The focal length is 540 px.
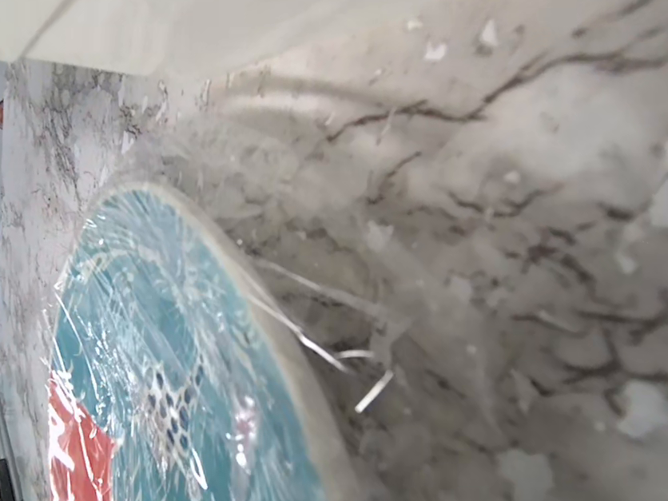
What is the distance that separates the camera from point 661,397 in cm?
7.6

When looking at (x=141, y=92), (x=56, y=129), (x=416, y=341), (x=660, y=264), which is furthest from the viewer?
(x=56, y=129)

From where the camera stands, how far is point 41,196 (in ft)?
1.221

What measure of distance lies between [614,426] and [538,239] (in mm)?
25

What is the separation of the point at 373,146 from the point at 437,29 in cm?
2.1

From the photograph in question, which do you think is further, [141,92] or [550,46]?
[141,92]

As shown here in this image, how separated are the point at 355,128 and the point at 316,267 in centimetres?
2.9

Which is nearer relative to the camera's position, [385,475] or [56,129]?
[385,475]

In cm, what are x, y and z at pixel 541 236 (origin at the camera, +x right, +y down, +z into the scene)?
(2.8, -0.1, 8.8)

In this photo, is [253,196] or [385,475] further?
[253,196]

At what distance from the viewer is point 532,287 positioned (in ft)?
0.291

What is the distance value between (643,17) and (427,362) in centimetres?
5.4

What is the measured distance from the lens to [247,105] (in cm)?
14.9

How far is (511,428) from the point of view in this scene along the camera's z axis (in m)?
0.090

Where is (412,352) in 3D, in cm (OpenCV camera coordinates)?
(1.3, 1.8, 10.4)

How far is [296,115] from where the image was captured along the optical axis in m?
0.133

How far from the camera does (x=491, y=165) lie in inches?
3.72

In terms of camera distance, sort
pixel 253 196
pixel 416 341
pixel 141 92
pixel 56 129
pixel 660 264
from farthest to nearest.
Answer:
pixel 56 129 > pixel 141 92 > pixel 253 196 > pixel 416 341 > pixel 660 264

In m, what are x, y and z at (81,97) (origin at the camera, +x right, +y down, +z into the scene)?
(-0.141, -0.081, 0.284)

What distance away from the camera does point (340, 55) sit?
121 millimetres

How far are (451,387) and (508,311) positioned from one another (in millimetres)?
16

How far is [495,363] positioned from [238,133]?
0.304ft

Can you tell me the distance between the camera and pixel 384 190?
111 mm
